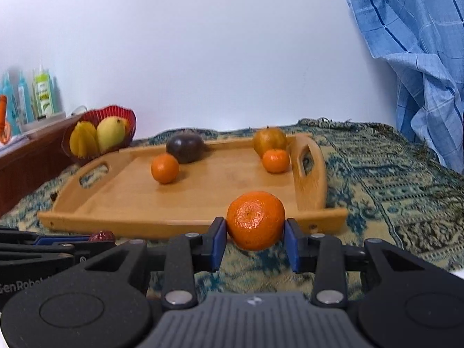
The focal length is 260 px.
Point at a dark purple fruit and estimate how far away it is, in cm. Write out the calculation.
Pixel: (186, 146)
Endpoints: (166, 148), (204, 148)
Span in pixels = 204 - 166 = 38 px
Physical span: about 6.5 cm
Depth = focal length * physical span / span in pixels = 260 * 6.5 / 38 = 44.5 cm
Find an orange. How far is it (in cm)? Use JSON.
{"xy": [255, 218], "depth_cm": 13.6}
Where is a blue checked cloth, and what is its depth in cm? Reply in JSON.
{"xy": [431, 10], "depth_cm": 47.7}
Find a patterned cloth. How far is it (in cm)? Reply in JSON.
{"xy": [392, 184], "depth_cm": 30.6}
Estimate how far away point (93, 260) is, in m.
0.069
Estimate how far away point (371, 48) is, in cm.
59.8
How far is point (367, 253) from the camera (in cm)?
8.3
